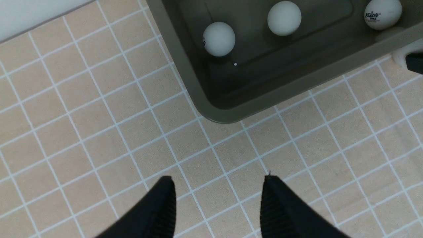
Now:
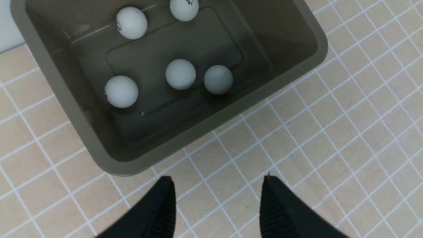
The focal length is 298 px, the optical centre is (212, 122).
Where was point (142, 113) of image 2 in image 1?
[235, 64]
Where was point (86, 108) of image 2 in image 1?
[188, 52]
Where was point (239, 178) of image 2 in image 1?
[331, 143]
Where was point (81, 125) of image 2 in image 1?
[184, 68]
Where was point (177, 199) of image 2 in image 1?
[261, 155]
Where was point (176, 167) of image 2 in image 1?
[264, 123]
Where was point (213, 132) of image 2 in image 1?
[309, 91]
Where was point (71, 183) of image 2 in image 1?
[164, 125]
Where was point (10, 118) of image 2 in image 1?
[115, 57]
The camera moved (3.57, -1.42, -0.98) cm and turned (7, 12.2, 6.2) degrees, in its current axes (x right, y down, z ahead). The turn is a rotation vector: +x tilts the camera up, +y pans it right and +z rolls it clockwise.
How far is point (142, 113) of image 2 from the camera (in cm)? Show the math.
Match in image 1: (235, 64)
Lens distortion: small
With the camera's turn undone = (235, 64) rotated by (-7, -12.2, -6.2) degrees = (167, 102)
Disparity in x = 167 - 142 = 25 px
Pixels from centre = 167 - 212 = -45 px
Depth = (focal length * move right - pixels from centre * move ahead) / disparity = (298 * 3.57 - (-45) * (-0.98)) / 25 = (1063.86 - 44.1) / 25 = 1019.76 / 25 = 40.8 cm
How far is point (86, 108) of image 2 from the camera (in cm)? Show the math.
Match in image 1: (188, 52)
Lens distortion: small
With the camera's turn undone = (188, 52) rotated by (-7, -12.2, -6.2) degrees = (117, 94)
Disparity in x = 117 - 86 = 31 px
Pixels from centre = 117 - 212 = -95 px
Depth = (focal length * move right - pixels from centre * move ahead) / disparity = (298 * 3.57 - (-95) * (-0.98)) / 31 = (1063.86 - 93.1) / 31 = 970.76 / 31 = 31.3 cm
